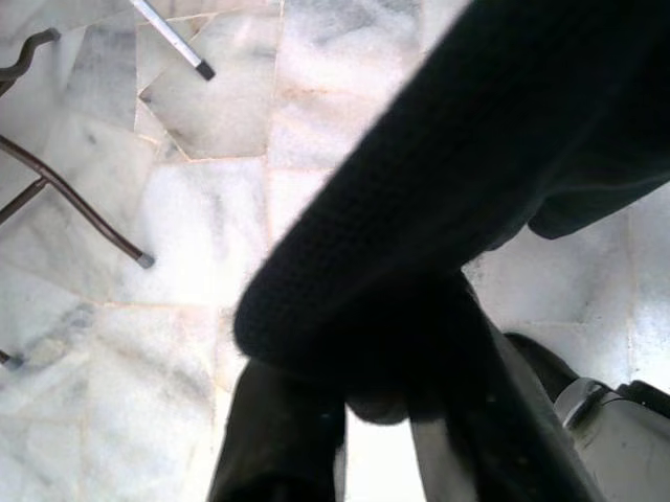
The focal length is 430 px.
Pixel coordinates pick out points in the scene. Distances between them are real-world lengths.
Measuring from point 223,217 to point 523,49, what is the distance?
0.774 m

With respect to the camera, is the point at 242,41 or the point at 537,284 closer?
the point at 537,284

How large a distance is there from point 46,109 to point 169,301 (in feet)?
1.831

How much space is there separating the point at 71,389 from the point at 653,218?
1079mm

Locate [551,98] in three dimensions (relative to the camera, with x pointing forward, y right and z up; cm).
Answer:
(5.9, 3.0, 2.1)

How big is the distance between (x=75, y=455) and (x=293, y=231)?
103.6 cm

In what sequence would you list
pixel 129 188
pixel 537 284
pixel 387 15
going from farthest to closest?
pixel 129 188 > pixel 387 15 > pixel 537 284

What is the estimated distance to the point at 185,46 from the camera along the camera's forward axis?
0.790m

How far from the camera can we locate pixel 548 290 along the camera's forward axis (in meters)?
0.612

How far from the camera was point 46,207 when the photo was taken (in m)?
0.926

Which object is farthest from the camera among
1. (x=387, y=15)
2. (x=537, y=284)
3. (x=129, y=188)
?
(x=129, y=188)

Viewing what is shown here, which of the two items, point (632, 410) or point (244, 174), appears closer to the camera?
point (632, 410)

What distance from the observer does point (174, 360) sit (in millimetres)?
795

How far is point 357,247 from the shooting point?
0.213ft

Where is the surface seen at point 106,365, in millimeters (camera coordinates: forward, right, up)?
(844, -466, -230)

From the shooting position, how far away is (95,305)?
860 millimetres

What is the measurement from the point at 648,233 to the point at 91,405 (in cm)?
102.3

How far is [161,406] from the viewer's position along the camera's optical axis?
2.618 feet

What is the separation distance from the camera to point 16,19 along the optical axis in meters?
1.016

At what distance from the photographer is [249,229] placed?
2.528 feet

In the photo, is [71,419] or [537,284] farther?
[71,419]

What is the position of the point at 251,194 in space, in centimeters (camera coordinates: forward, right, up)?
(77.8, -16.0, 10.4)

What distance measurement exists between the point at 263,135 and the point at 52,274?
1.817 feet
